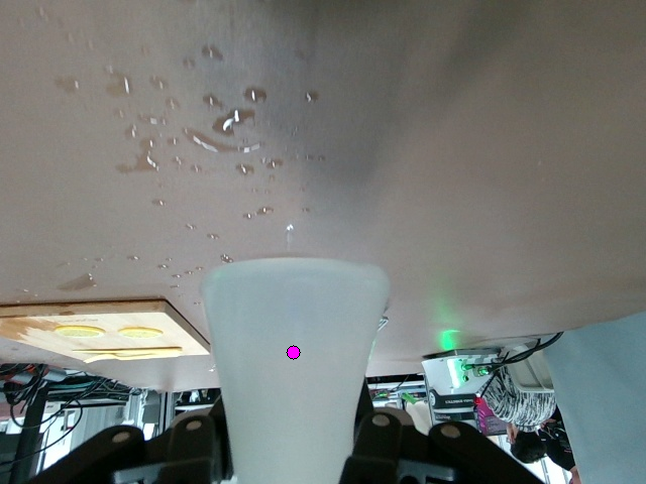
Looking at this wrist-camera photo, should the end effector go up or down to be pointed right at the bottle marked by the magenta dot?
up

